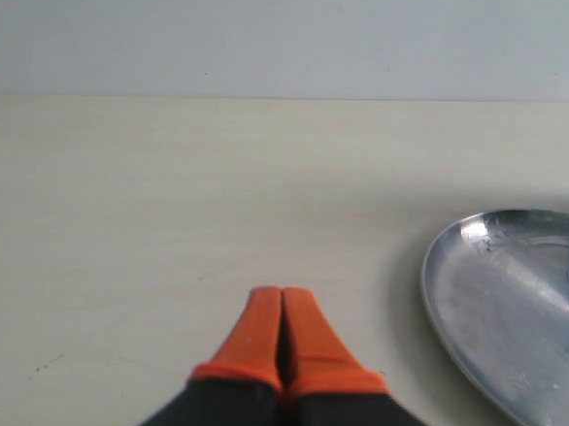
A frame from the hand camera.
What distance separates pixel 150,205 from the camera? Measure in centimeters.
About 44.5 centimeters.

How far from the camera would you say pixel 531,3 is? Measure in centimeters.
About 61.1 centimeters.

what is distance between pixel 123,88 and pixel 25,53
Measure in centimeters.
About 11.7 centimeters.

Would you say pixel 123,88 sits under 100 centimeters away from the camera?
Yes.

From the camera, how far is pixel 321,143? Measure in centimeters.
About 56.3 centimeters.

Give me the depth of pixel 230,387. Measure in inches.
About 2.9 inches.

